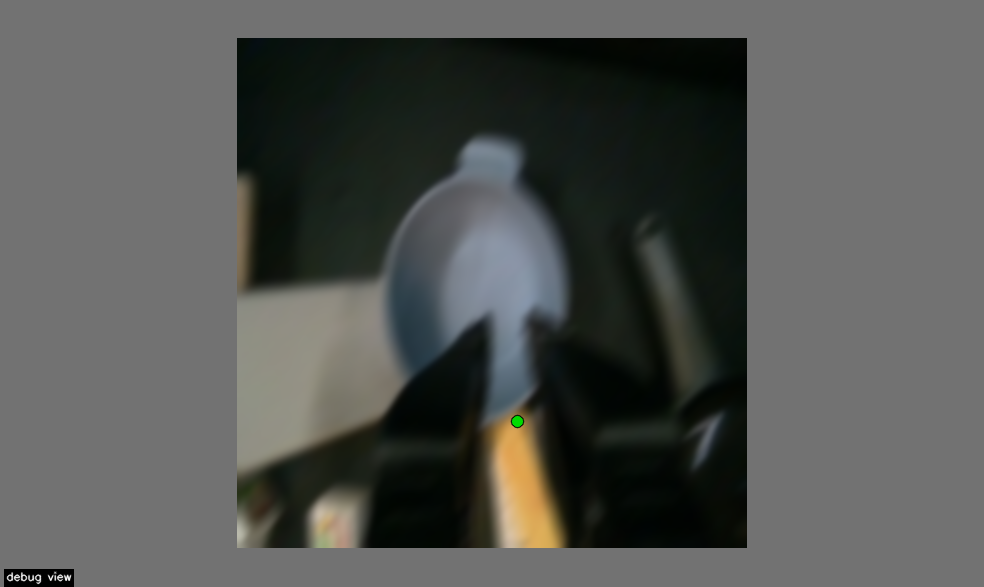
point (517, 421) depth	24.7 centimeters.
